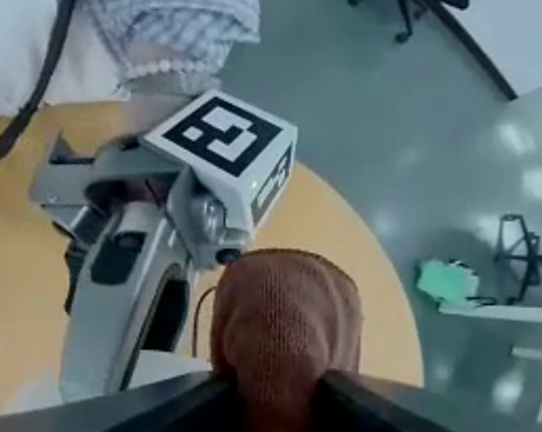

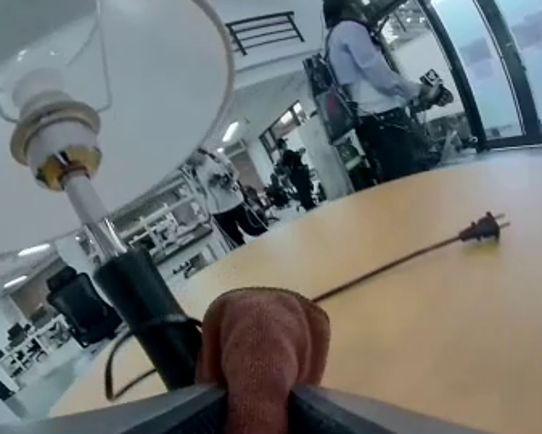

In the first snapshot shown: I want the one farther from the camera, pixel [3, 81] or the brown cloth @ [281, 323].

pixel [3, 81]

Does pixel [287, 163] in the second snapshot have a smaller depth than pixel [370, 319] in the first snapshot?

Nope

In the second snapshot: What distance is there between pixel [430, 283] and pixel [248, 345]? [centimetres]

17

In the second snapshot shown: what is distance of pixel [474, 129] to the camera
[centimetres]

274

